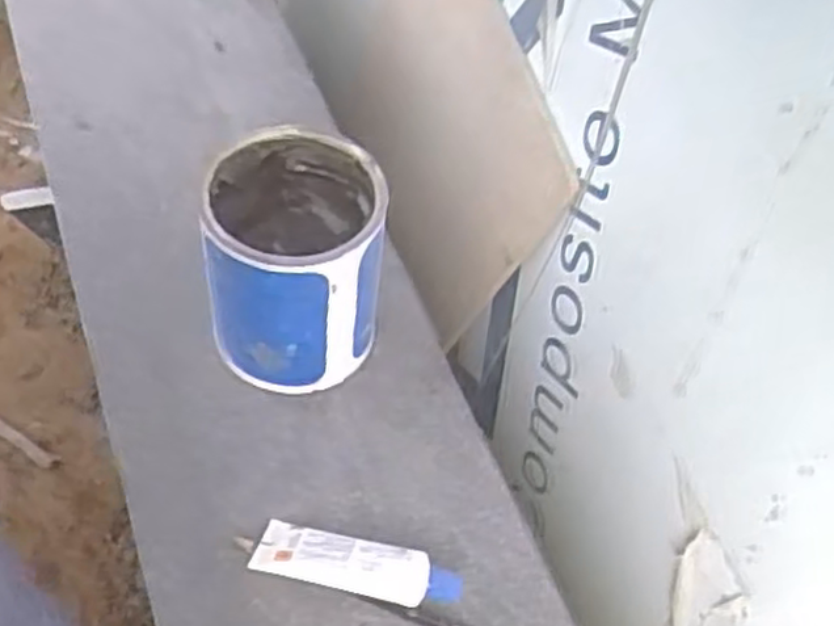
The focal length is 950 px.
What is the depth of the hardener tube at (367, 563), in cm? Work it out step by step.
Edge pixels: (258, 542), (461, 591)
True span ≈ 11.2 cm
Span in pixels = √((461 − 258)² + (591 − 542)²) = 209 px
Distance from the camera = focal length × true span ÷ span in pixels = 950 × 11.2 ÷ 209 = 50.9 cm
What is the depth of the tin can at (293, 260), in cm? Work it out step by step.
Edge pixels: (293, 127), (293, 395)
True span ≈ 15.6 cm
Span in pixels = 395 − 127 = 268 px
Distance from the camera = focal length × true span ÷ span in pixels = 950 × 15.6 ÷ 268 = 55.3 cm
